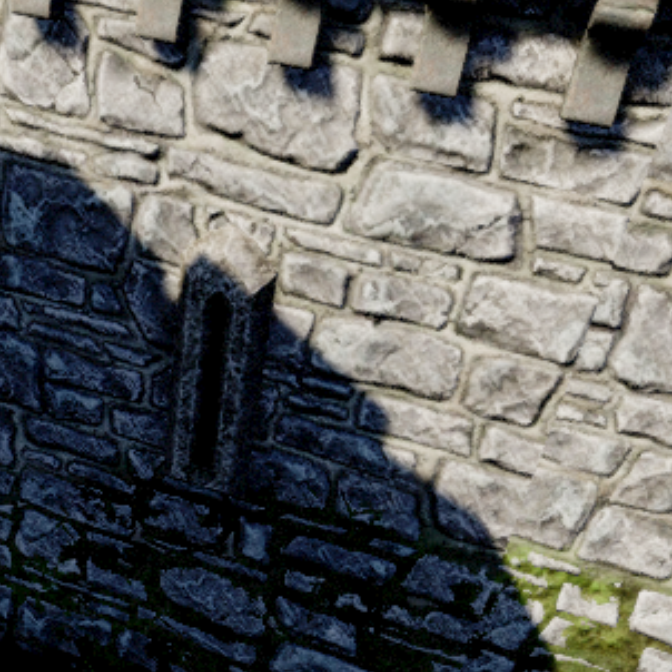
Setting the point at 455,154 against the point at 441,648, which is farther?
the point at 441,648

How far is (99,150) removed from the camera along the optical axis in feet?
18.6

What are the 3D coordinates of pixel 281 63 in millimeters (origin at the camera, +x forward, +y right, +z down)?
(4921, -387, -1870)

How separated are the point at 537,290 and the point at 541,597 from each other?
114 inches

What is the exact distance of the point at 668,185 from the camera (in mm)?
4897

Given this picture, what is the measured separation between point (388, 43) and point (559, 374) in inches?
108

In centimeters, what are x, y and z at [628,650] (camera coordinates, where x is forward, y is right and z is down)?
(645, 259, 282)

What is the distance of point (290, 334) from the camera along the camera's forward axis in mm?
5953

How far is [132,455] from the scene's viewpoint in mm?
6849

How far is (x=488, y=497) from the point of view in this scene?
6.15 meters

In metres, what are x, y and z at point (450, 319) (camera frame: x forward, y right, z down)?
(5.60, 0.88, -0.12)

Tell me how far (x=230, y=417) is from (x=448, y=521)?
2.14m

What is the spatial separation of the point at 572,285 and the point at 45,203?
4.32 meters

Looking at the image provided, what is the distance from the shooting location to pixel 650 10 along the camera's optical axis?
421 centimetres

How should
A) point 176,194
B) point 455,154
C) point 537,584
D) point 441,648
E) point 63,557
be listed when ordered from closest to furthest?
1. point 455,154
2. point 176,194
3. point 537,584
4. point 441,648
5. point 63,557

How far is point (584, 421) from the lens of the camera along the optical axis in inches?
224

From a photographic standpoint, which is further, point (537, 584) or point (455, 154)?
point (537, 584)

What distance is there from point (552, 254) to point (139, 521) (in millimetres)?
4780

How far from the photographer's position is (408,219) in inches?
211

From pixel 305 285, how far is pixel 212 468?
6.67ft

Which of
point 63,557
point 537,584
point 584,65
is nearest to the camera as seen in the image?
point 584,65

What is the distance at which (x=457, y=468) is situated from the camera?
611 cm

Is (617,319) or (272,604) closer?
(617,319)
